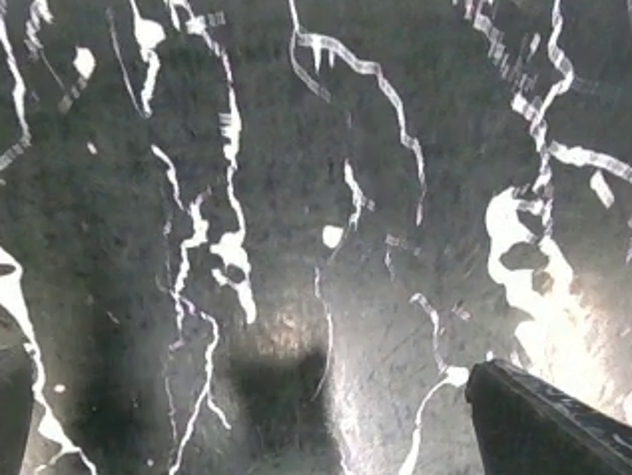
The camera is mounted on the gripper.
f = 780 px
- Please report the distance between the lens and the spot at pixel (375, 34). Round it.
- That's 10 inches.
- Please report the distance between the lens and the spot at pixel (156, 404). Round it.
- That's 9 inches.
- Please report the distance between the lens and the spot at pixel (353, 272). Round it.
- That's 9 inches.
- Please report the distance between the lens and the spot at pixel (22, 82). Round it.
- That's 9 inches.
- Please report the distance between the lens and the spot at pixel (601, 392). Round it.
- That's 10 inches.
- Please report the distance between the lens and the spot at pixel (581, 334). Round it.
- That's 10 inches.
